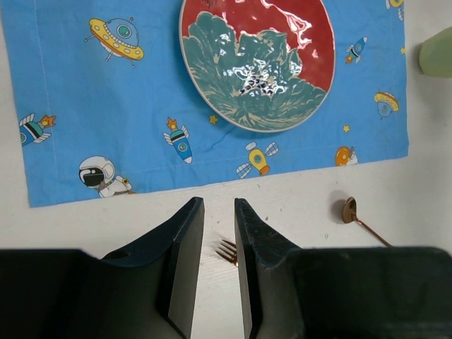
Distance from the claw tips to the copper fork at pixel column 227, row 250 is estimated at 0.225 m.
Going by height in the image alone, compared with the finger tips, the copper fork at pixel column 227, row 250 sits lower.
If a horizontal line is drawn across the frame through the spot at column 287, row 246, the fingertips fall above it.
